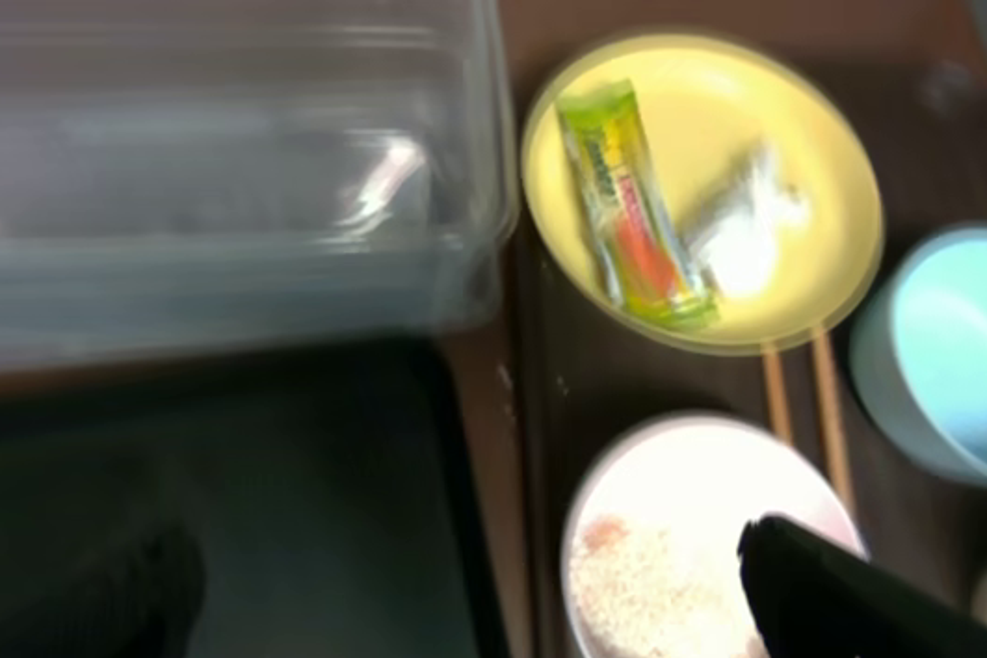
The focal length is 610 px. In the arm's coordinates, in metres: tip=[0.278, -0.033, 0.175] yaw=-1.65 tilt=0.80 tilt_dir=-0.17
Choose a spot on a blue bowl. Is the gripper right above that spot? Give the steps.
Blue bowl: at (956, 326)
Spot straight below the gripper: (425, 547)
Gap right in the picture ≈ 0.273 m
Gap up in the picture ≈ 0.112 m
Picture right, in the arm's axes = (cos(yaw), sin(yaw)) = (cos(-1.65), sin(-1.65)) = (-0.079, -0.997)
Picture up, in the arm's axes = (-sin(yaw), cos(yaw)) = (0.997, -0.079)
Move = gap right * picture right + gap up * picture up = 0.273 * (-0.079, -0.997) + 0.112 * (0.997, -0.079) = (0.090, -0.281) m
New position = tip + move = (0.278, -0.033) + (0.090, -0.281) = (0.368, -0.314) m
Length of the move = sqrt(0.090^2 + (-0.281)^2) = 0.295 m
Lined up (within 0.02 m)? 0.295 >= 0.02, so no
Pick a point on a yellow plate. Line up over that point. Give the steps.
Yellow plate: at (725, 101)
Spot straight below the gripper: (425, 547)
Gap right in the picture ≈ 0.162 m
Gap up in the picture ≈ 0.243 m
Picture right, in the arm's axes = (cos(yaw), sin(yaw)) = (cos(-1.65), sin(-1.65)) = (-0.079, -0.997)
Picture up, in the arm's axes = (-sin(yaw), cos(yaw)) = (0.997, -0.079)
Move = gap right * picture right + gap up * picture up = 0.162 * (-0.079, -0.997) + 0.243 * (0.997, -0.079) = (0.229, -0.181) m
New position = tip + move = (0.278, -0.033) + (0.229, -0.181) = (0.507, -0.214) m
Length of the move = sqrt(0.229^2 + (-0.181)^2) = 0.292 m
Already lined up (within 0.02 m)? 0.292 >= 0.02, so no
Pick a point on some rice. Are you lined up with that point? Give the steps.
Rice: at (658, 595)
Spot straight below the gripper: (425, 547)
Gap right in the picture ≈ 0.104 m
Gap up in the picture ≈ -0.019 m
Picture right, in the arm's axes = (cos(yaw), sin(yaw)) = (cos(-1.65), sin(-1.65)) = (-0.079, -0.997)
Picture up, in the arm's axes = (-sin(yaw), cos(yaw)) = (0.997, -0.079)
Move = gap right * picture right + gap up * picture up = 0.104 * (-0.079, -0.997) + (-0.019) * (0.997, -0.079) = (-0.027, -0.102) m
New position = tip + move = (0.278, -0.033) + (-0.027, -0.102) = (0.251, -0.135) m
Length of the move = sqrt((-0.027)^2 + (-0.102)^2) = 0.106 m
Lined up (within 0.02 m)? 0.106 >= 0.02, so no
